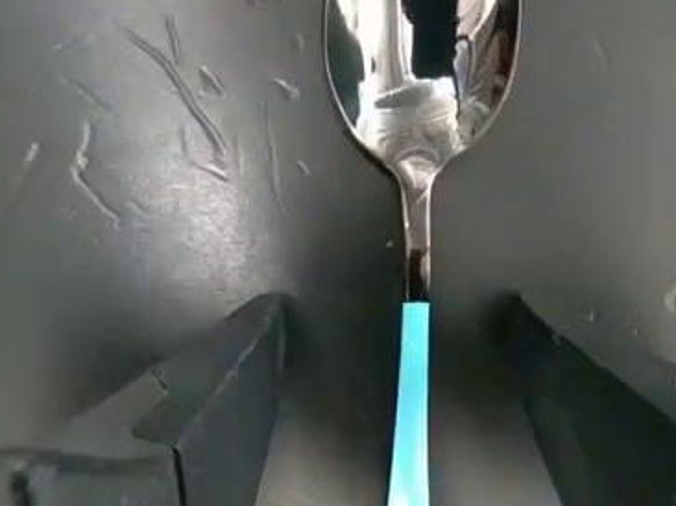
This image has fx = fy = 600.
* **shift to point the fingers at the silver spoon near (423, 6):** 0.2cm to the right; 5.4cm up
